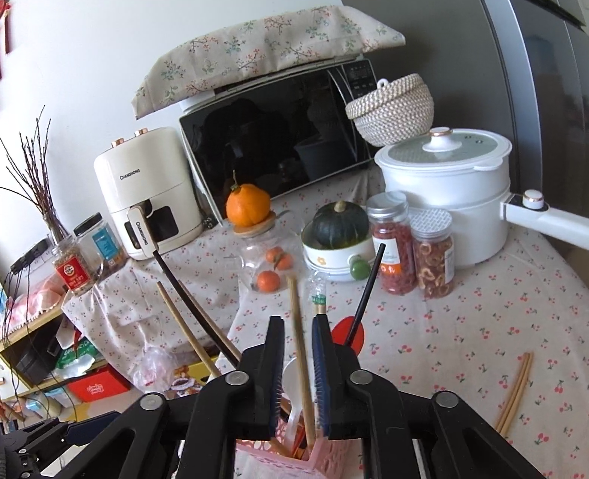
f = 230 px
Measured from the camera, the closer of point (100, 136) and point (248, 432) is point (248, 432).
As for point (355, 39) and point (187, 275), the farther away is point (187, 275).
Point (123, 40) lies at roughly sixty centimetres from the camera.
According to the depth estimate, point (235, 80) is forty-eight centimetres from the camera.
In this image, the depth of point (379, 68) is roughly seventy-six centimetres.
